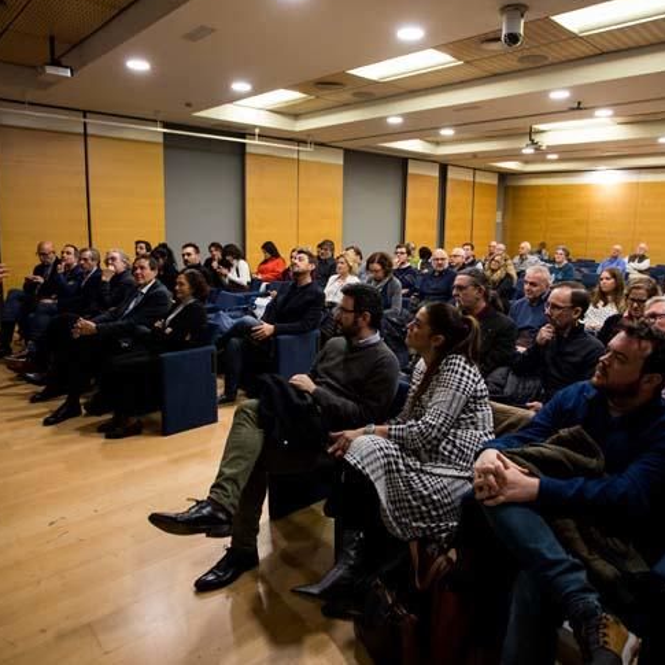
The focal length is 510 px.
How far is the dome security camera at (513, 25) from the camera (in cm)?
352.0
